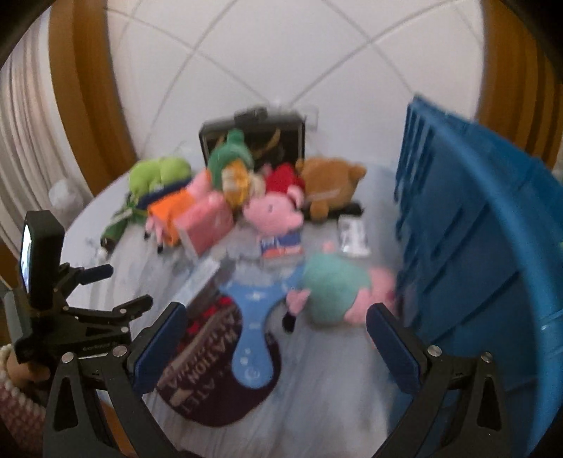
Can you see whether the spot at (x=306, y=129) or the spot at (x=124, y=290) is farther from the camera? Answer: The spot at (x=306, y=129)
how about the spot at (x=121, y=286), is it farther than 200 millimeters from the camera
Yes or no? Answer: Yes
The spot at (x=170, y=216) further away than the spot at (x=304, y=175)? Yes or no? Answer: No
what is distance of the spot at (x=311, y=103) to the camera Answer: 609 millimeters
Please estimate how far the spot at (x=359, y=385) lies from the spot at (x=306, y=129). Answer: 740 millimeters
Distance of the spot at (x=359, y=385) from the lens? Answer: 249 millimeters
